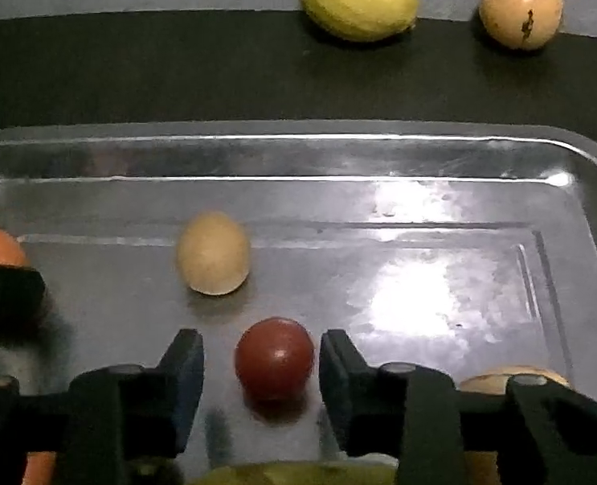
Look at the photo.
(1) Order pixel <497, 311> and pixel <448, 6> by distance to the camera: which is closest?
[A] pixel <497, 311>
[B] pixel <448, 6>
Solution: A
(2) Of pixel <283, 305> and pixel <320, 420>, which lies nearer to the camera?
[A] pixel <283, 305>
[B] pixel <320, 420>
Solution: B
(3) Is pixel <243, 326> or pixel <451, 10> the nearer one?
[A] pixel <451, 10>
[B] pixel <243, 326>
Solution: B
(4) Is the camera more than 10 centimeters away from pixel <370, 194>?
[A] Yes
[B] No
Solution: A
